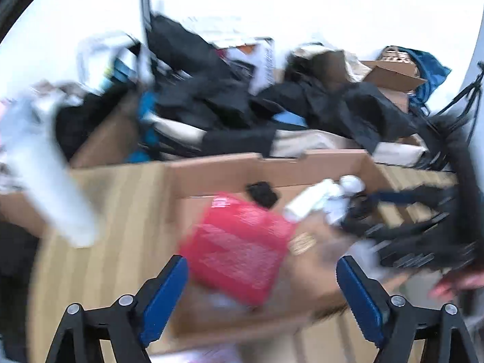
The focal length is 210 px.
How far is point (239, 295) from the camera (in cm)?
19.0
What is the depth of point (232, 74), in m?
0.559
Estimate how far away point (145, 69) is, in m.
0.559
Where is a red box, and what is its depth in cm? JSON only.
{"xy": [235, 252], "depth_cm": 21.1}
